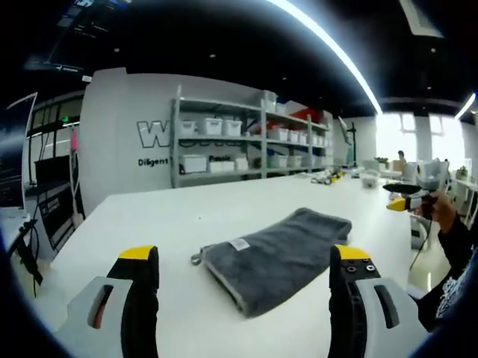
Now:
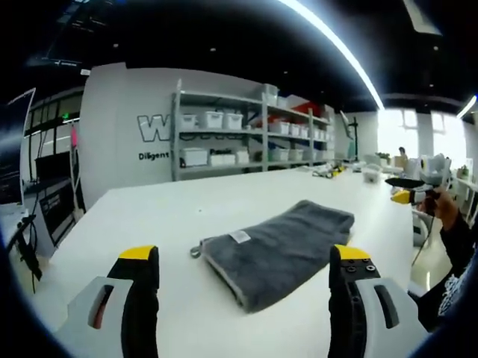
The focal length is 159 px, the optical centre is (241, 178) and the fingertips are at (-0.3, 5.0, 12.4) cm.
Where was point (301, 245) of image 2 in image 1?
[299, 252]
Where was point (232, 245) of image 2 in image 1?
[232, 253]
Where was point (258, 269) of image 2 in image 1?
[257, 276]
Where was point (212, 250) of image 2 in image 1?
[212, 258]
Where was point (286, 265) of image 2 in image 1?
[284, 272]
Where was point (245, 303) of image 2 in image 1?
[244, 309]
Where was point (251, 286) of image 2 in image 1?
[251, 293]
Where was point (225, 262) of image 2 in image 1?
[225, 269]
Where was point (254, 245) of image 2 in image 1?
[253, 252]
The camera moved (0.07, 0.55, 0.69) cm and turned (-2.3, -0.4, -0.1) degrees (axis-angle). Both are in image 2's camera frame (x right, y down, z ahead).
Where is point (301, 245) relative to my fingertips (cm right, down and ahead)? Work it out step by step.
Same point in image 1: (299, 252)
Lens distortion: too large to triangulate
Estimated depth ~ 26.4 cm
Right of the camera ~ 11.2 cm
Down from the camera ~ 12.7 cm
Offset = (right, down, depth) - fingertips = (11.2, 12.7, 26.4) - (-0.3, 5.0, 12.4) = (11.5, 7.7, 14.0) cm
Would the fingertips close on that exact spot? no
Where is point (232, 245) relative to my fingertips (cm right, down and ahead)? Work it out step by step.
Same point in image 1: (232, 253)
Lens distortion: small
Corrected for the turn = (232, 253) rotated by (2.3, 0.4, 0.1) degrees = (233, 245)
Shift in x = 233 - 232 = 1 px, too small to triangulate
Estimated depth ~ 27.4 cm
Right of the camera ~ -1.7 cm
Down from the camera ~ 12.5 cm
Offset = (right, down, depth) - fingertips = (-1.7, 12.5, 27.4) - (-0.3, 5.0, 12.4) = (-1.4, 7.5, 15.0) cm
Would the fingertips close on that exact spot? no
